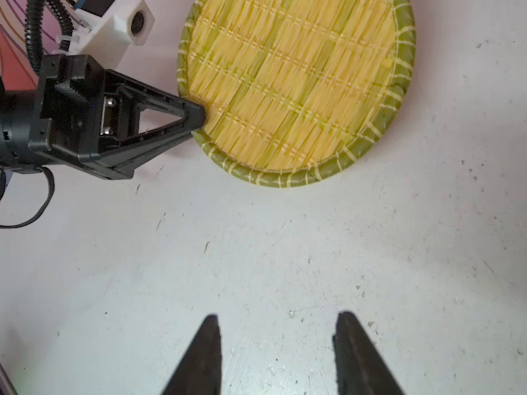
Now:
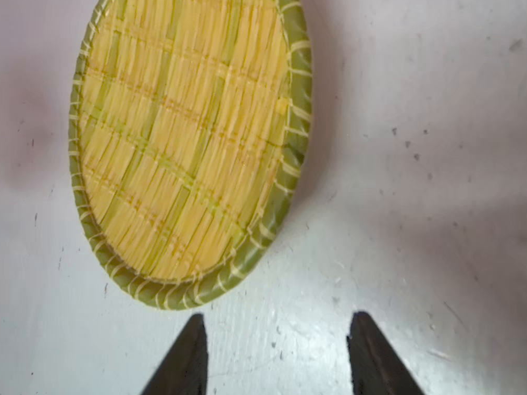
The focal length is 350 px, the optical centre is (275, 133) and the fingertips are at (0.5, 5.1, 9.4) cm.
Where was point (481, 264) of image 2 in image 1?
[509, 241]
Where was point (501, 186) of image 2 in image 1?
[524, 200]
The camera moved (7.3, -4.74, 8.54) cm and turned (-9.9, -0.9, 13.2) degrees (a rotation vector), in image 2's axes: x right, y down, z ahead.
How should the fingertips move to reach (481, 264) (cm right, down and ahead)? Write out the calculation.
Same point in image 1: (509, 241)
Lens distortion: small
With the camera's turn undone = (509, 241) rotated by (9.9, 0.9, -13.2) degrees = (523, 124)
Parallax in y = 124 - 264 = -140 px
Pixels from centre = 124 - 133 = -9 px
Depth = (focal length * move down - pixels from centre * move ahead) / parallax = (350 * (-4.74) - (-9) * 8.54) / (-140) = (-1659 - (-76.86)) / (-140) = -1582.14 / (-140) = 11.3 cm
Right of the camera ≈ 6.7 cm
Down from the camera ≈ 4.0 cm
Offset = (right, down, depth) - fingertips = (6.7, 4.0, 11.3) - (0.5, 5.1, 9.4) = (6.2, -1.1, 1.9) cm
Between the fingers? no
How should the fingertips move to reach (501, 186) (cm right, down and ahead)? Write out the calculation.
Same point in image 1: (524, 200)
Lens distortion: small
With the camera's turn undone = (524, 200) rotated by (9.9, 0.9, -13.2) degrees = (533, 80)
Parallax in y = 80 - 186 = -106 px
Pixels from centre = 80 - 133 = -53 px
Depth = (focal length * move down - pixels from centre * move ahead) / parallax = (350 * (-4.74) - (-53) * 8.54) / (-106) = (-1659 - (-452.62)) / (-106) = -1206.38 / (-106) = 11.4 cm
Right of the camera = (x - centre x) * depth / focal length = (501 - 275) * 11.4 / 350 = 7.4 cm
Down from the camera = (y - centre y) * depth / focal length = (186 - 133) * 11.4 / 350 = 1.7 cm
Offset = (right, down, depth) - fingertips = (7.4, 1.7, 11.4) - (0.5, 5.1, 9.4) = (6.9, -3.4, 2.0) cm
Between the fingers? no
